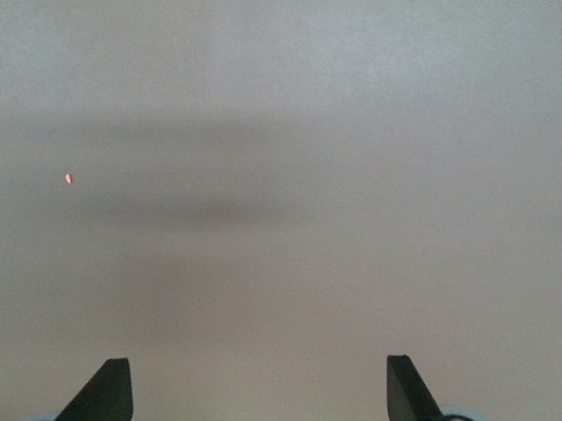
(1) Need the closer of the spot at (233, 418) and the spot at (473, 243) to the camera.
Solution: the spot at (473, 243)
(2) distance camera the spot at (472, 281)
In cm, please.
Solution: 61.2 centimeters
(3) 110 centimeters: is the spot at (320, 39) farther than that from the camera?
Solution: no
(4) What's the camera's distance to the spot at (192, 81)? In cm, please.
Solution: 54.8 centimeters
